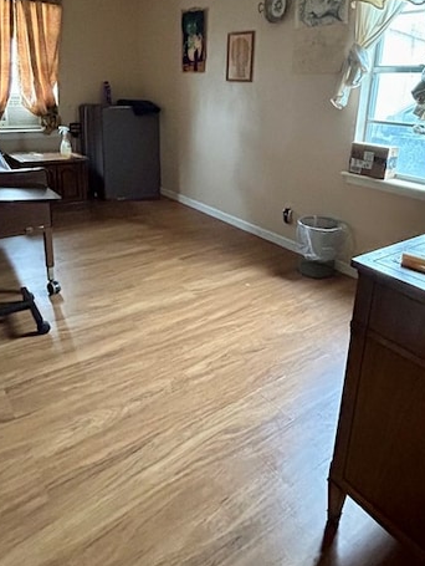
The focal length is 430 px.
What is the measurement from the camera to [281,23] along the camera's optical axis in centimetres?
288

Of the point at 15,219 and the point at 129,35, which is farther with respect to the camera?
the point at 129,35

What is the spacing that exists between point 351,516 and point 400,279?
864mm

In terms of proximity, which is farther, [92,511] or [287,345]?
[287,345]

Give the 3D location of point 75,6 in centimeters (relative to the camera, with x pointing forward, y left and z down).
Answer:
(399, 144, -288)

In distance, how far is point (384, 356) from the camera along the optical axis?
3.74 feet

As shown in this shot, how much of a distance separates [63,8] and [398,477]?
472 centimetres

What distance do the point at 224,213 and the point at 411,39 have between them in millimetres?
2189

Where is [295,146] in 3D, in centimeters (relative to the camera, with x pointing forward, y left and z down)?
(313, -64, -107)

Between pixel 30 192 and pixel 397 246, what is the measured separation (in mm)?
1982

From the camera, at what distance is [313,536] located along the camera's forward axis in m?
1.43

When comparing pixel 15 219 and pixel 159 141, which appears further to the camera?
pixel 159 141

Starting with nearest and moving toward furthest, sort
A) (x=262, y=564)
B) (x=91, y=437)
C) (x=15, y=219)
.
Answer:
(x=262, y=564) < (x=91, y=437) < (x=15, y=219)

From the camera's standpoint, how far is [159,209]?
4.31 m

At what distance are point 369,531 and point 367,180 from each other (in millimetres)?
1932

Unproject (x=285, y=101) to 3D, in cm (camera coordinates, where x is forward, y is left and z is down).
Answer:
(307, -56, -141)

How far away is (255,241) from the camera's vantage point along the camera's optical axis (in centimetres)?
358

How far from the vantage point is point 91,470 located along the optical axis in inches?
63.4

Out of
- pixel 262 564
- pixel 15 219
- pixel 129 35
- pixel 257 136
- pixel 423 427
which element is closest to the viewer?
pixel 423 427

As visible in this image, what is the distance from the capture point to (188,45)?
379 cm

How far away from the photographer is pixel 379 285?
1089 millimetres

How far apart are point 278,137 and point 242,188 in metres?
0.63

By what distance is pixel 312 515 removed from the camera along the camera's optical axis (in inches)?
58.7
